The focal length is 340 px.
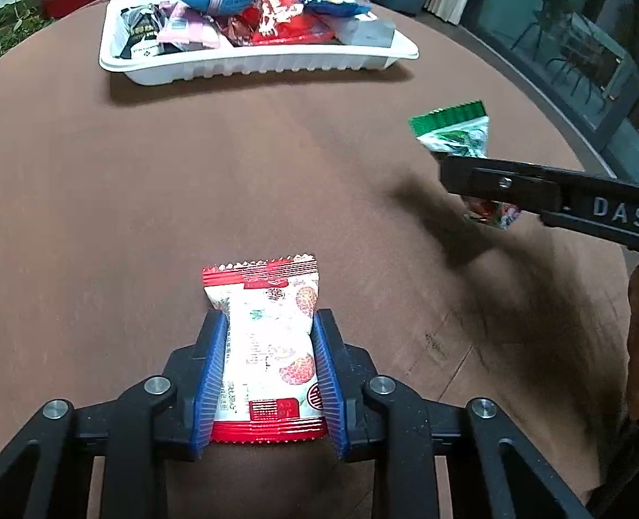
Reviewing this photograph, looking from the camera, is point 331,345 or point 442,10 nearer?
point 331,345

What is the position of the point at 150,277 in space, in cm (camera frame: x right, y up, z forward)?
(-7.2, -0.8, 13.4)

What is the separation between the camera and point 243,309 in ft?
0.394

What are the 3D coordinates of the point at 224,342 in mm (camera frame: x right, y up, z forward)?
(-32, -29, 110)

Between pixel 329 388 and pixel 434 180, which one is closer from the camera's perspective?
pixel 329 388

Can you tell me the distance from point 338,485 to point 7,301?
16.4cm

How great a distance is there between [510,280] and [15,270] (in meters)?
0.267

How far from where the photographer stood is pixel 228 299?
12.2 centimetres

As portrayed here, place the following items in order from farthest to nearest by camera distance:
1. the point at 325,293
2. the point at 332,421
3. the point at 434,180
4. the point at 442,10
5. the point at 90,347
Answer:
the point at 442,10 → the point at 434,180 → the point at 325,293 → the point at 90,347 → the point at 332,421

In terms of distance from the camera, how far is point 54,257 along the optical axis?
12.4cm

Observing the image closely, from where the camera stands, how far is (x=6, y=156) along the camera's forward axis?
0.469ft

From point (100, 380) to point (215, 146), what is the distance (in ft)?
0.463

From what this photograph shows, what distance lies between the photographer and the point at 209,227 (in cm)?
15.4

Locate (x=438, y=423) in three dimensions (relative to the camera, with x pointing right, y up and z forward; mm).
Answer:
(31, -41, 75)

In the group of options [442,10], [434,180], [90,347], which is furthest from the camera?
[442,10]

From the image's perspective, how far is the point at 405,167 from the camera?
21.0 cm

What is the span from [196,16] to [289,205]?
20.1 centimetres

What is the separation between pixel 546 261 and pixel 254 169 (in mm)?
205

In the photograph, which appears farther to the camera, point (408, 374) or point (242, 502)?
point (408, 374)

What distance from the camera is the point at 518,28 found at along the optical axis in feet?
6.228

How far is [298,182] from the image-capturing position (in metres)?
0.181

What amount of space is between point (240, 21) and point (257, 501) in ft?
1.095

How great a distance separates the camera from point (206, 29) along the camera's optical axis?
8.58 inches
